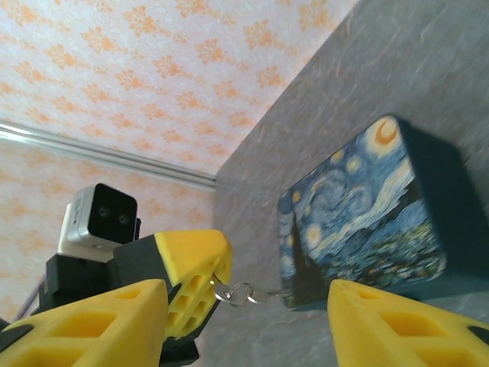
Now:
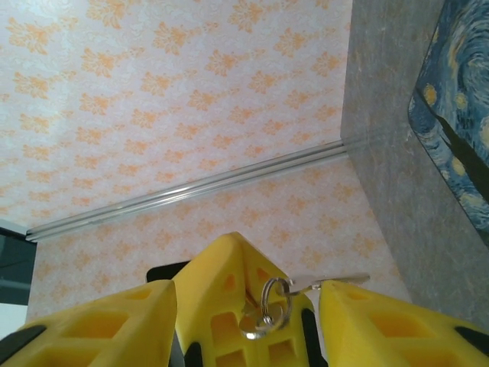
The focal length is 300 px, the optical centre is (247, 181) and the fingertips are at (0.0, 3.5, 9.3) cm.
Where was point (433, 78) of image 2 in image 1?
[302, 190]
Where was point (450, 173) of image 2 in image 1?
[284, 241]
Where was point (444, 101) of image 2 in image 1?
[300, 204]
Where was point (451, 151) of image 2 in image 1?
[291, 231]
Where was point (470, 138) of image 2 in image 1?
[301, 230]
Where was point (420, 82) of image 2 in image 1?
[295, 187]
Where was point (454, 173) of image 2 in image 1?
[286, 242]
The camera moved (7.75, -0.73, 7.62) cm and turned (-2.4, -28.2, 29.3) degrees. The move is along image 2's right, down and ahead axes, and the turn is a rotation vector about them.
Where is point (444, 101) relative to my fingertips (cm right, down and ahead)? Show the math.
Match in image 1: (300, 204)
Lens distortion: small
Corrected for the turn = (300, 204) rotated by (2.4, 28.2, -29.3) degrees = (478, 116)
Disparity in x = 478 − 444 = 34 px
Pixels from centre = 478 − 247 = 231 px
Depth = (focal length × move right − pixels from centre × move ahead) ÷ disparity = (300 × 7.75 − 231 × 7.62) ÷ 34 = (2325 − 1760.22) ÷ 34 = 564.78 ÷ 34 = 16.6 cm
Right of the camera ≈ 11.1 cm
Down from the camera ≈ -4.4 cm
From the fingertips = (right, down, depth) − fingertips = (11.1, -4.4, 16.6) − (0.0, 3.5, 9.3) = (11.1, -7.9, 7.3) cm
Would closing now pinch that exact spot? no
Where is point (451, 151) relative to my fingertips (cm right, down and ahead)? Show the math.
Match in image 1: (291, 231)
Lens distortion: small, but the parallax is too slight for a reliable depth
Estimated depth ≈ 18.0 cm
Right of the camera ≈ 12.4 cm
Down from the camera ≈ -1.8 cm
From the fingertips = (right, down, depth) − fingertips = (12.4, -1.8, 18.0) − (0.0, 3.5, 9.3) = (12.4, -5.3, 8.7) cm
Would closing now pinch that exact spot? no
